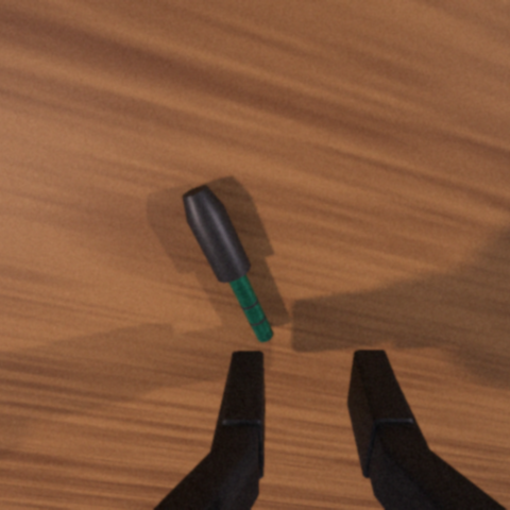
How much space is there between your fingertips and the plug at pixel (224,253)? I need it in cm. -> roughly 5 centimetres
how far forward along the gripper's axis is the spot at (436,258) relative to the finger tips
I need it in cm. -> 2 centimetres or so.
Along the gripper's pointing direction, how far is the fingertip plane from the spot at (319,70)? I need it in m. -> Looks like 0.02 metres.
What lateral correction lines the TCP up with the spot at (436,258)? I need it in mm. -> That's 44 millimetres right.
